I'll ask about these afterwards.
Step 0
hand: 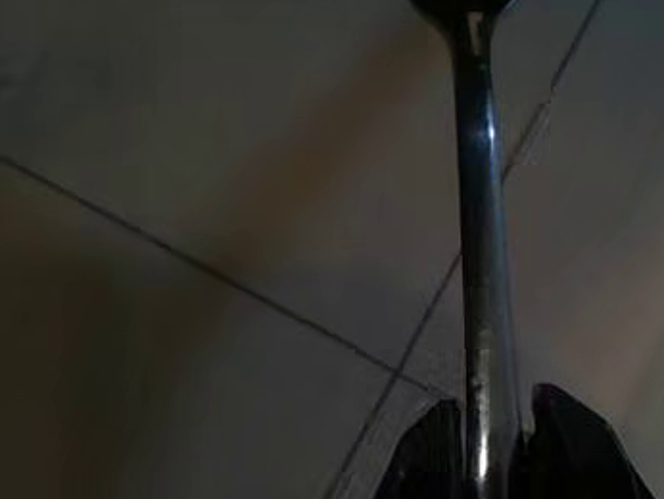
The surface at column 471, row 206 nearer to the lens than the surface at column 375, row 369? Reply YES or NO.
YES

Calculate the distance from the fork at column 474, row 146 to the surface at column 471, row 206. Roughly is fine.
1 cm

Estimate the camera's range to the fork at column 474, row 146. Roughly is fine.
12 cm

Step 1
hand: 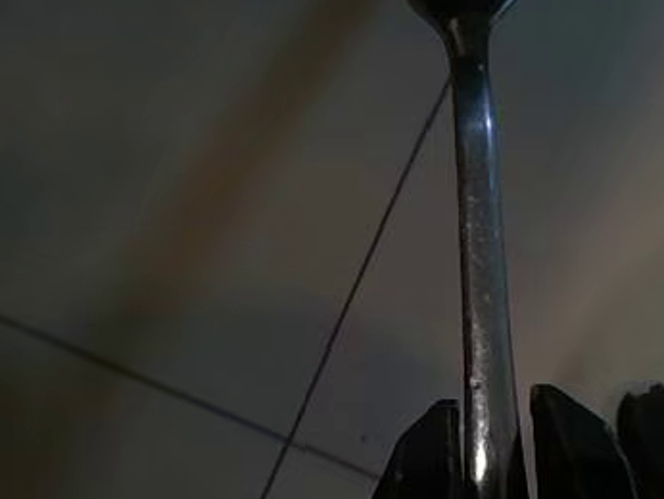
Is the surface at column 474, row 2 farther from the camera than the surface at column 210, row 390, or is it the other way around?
the surface at column 210, row 390

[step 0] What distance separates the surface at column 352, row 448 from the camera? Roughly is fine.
65 cm

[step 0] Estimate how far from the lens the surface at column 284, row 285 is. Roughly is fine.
67 cm

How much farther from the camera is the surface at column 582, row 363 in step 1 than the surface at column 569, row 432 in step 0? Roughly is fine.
53 cm

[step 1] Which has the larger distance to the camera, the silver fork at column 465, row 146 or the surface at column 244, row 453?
the surface at column 244, row 453

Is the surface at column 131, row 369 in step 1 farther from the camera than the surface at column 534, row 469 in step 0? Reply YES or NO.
YES

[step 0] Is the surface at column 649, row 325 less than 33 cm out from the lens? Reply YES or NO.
NO

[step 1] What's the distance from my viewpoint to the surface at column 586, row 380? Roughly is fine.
61 cm

